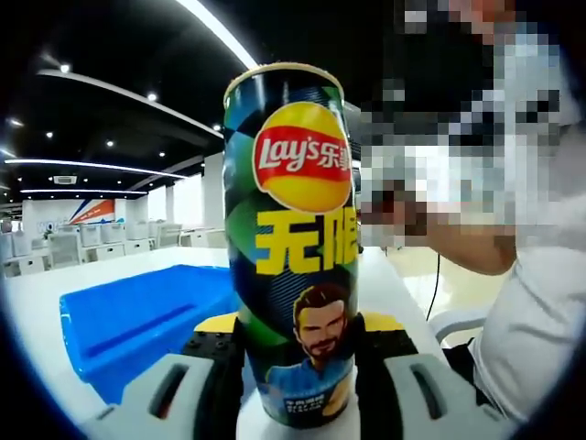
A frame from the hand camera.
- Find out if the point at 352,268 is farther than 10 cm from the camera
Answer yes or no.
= no
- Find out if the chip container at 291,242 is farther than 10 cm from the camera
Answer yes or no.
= no
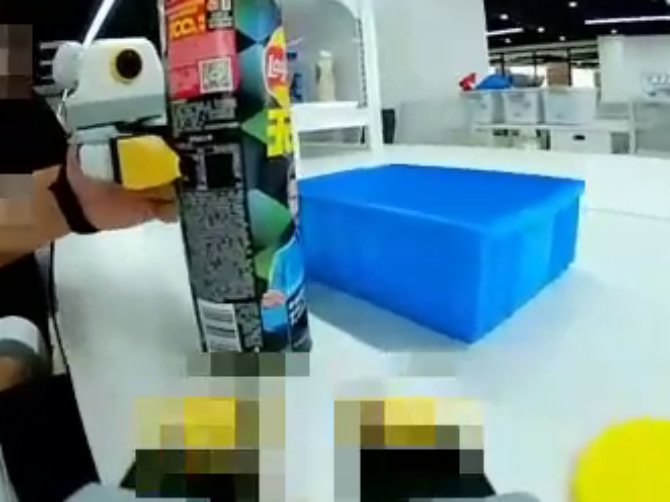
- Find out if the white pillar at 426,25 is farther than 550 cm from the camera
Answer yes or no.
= no
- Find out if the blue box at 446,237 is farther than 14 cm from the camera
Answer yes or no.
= yes
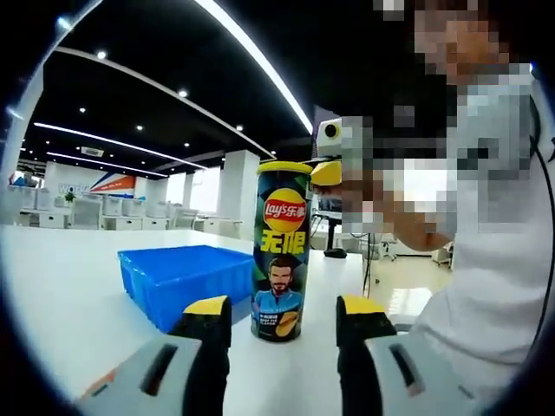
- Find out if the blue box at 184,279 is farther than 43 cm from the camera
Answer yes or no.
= no
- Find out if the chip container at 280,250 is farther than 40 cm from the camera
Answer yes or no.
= no
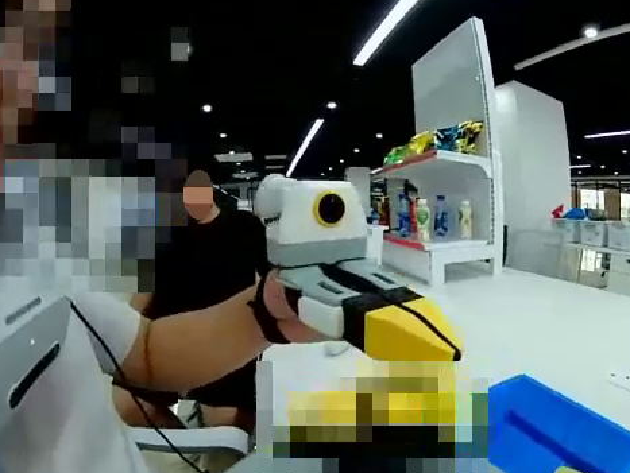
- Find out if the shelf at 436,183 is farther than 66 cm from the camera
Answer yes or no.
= yes
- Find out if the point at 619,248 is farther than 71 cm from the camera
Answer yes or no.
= yes
